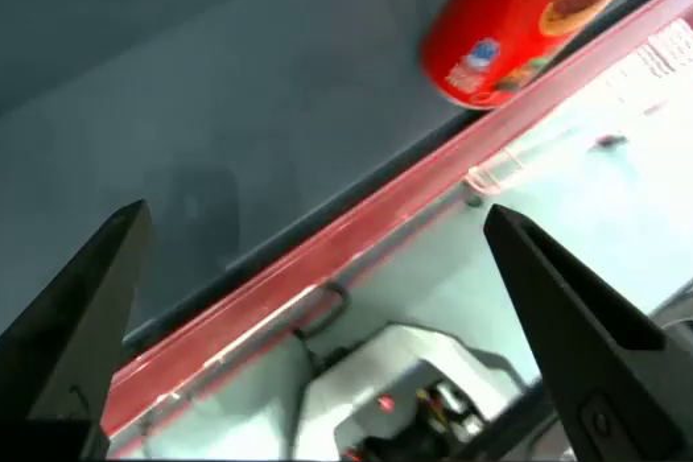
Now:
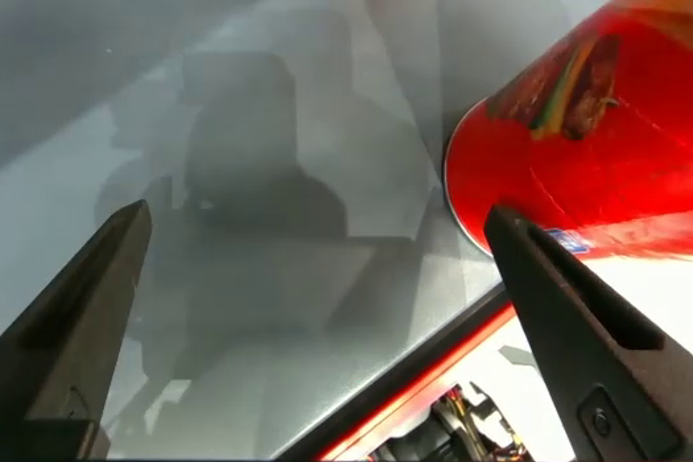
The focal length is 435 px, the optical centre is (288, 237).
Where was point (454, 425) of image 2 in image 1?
[438, 429]
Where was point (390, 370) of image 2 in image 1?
[406, 161]
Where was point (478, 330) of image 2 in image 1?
[458, 141]
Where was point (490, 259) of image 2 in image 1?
[463, 104]
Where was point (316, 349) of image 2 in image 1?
[360, 147]
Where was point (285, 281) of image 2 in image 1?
[340, 110]
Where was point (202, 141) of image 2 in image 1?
[287, 33]
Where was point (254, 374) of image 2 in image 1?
[322, 159]
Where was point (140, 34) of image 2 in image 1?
out of view
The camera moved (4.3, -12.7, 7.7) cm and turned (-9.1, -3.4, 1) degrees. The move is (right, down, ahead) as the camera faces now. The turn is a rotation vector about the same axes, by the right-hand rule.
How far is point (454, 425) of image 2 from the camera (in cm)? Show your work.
In image 1: (438, 429)
Lens distortion: small
Corrected for the turn = (438, 429) rotated by (9.1, 3.4, -1) degrees = (461, 352)
Shift in y = 352 - 425 = -73 px
Pixels from centre = 352 - 237 = 115 px
Depth = (focal length * move down - pixels from centre * move ahead) / shift = (435 * (-12.7) - 115 * 7.7) / (-73) = (-5524.5 - 885.5) / (-73) = -6410 / (-73) = 87.8 cm
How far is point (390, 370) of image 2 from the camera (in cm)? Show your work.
In image 1: (406, 161)
Lens distortion: small
Corrected for the turn = (406, 161) rotated by (9.1, 3.4, -1) degrees = (438, 82)
Shift in y = 82 - 370 = -288 px
Pixels from centre = 82 - 237 = -155 px
Depth = (focal length * move down - pixels from centre * move ahead) / shift = (435 * (-12.7) - (-155) * 7.7) / (-288) = (-5524.5 - (-1193.5)) / (-288) = -4331 / (-288) = 15.0 cm
